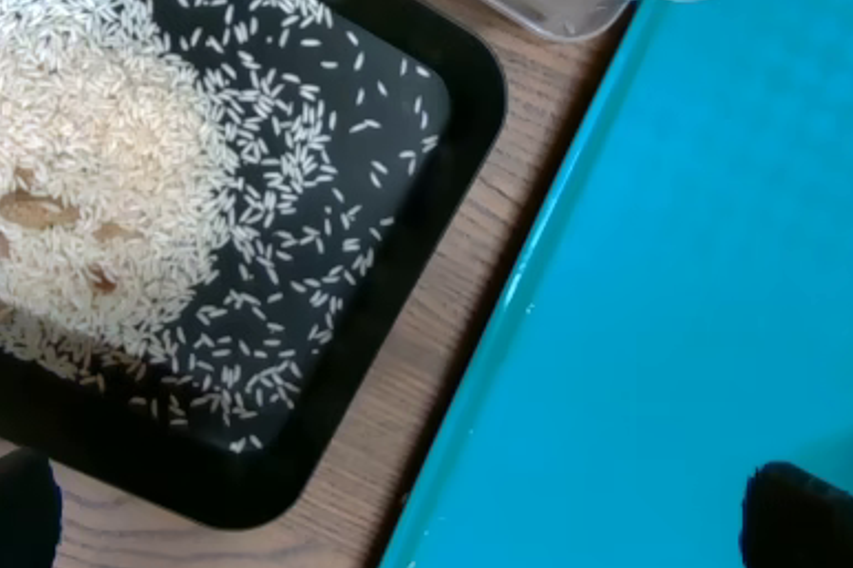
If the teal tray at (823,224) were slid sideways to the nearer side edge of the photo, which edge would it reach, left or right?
right
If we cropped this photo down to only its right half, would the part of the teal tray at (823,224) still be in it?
yes
